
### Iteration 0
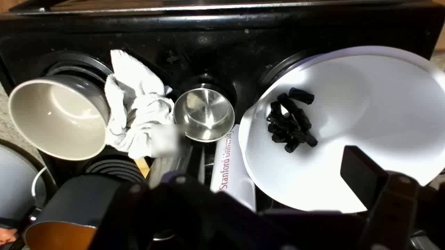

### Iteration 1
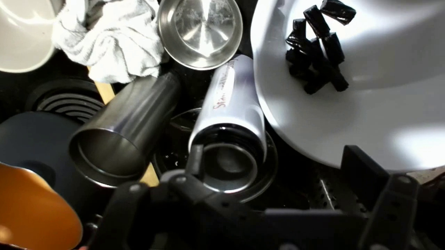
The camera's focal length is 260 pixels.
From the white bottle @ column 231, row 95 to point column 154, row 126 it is 10.2 cm.
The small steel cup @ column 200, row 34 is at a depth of 35.7 cm.
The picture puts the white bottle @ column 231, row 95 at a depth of 26.0 cm.
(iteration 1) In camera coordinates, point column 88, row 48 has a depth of 29.8 cm.
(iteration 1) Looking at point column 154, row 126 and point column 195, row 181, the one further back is point column 154, row 126.
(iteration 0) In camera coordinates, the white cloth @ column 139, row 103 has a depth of 42.9 cm.
